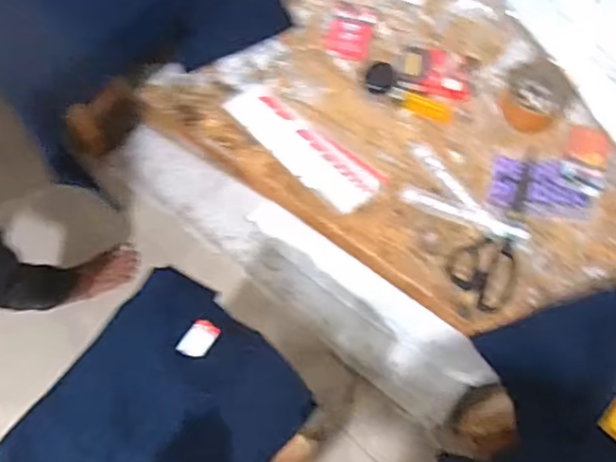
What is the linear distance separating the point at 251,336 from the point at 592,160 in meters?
0.521

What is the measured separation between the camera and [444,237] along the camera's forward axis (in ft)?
2.485

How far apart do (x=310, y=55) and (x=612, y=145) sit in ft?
1.376

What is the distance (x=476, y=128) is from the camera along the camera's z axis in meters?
0.824

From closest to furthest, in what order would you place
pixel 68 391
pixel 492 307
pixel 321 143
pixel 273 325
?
pixel 492 307 < pixel 321 143 < pixel 68 391 < pixel 273 325

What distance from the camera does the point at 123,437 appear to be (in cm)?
88.0

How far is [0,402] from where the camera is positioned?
4.720 feet

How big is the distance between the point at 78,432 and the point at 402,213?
52.0cm

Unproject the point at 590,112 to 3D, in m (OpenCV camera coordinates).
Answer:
(0.378, -0.158, 0.809)

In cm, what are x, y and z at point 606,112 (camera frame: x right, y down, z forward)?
(39.4, -15.6, 79.7)

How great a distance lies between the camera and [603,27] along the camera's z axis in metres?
0.808

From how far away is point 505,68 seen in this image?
2.726ft

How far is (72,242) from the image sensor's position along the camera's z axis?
1514mm

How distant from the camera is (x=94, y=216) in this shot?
151.8cm

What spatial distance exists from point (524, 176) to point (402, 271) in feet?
0.669

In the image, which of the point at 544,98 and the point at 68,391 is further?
the point at 68,391

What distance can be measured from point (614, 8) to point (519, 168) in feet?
0.881

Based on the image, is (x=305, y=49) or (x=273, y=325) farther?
(x=273, y=325)

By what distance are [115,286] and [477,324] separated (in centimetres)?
101.0

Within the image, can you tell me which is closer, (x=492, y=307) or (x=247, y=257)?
(x=492, y=307)

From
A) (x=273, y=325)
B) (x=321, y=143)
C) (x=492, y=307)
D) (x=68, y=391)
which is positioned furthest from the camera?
(x=273, y=325)

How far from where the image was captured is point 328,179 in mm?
787

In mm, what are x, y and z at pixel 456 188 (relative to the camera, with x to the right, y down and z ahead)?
(190, -55, 783)
